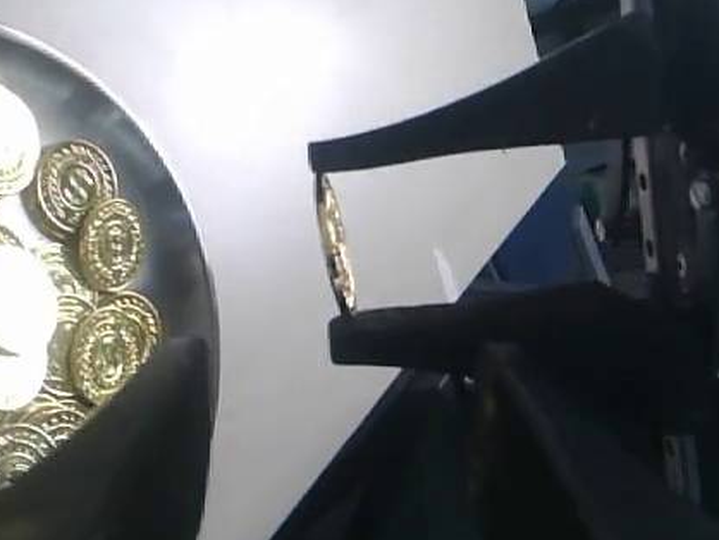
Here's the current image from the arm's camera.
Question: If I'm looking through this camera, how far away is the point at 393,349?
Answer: about 19.8 cm

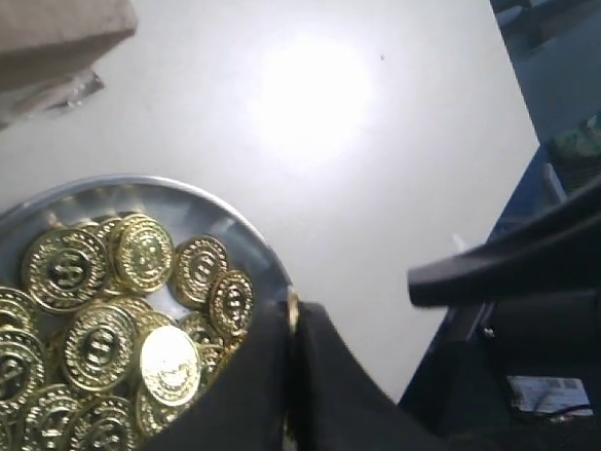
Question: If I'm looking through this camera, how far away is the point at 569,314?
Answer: about 40.4 cm

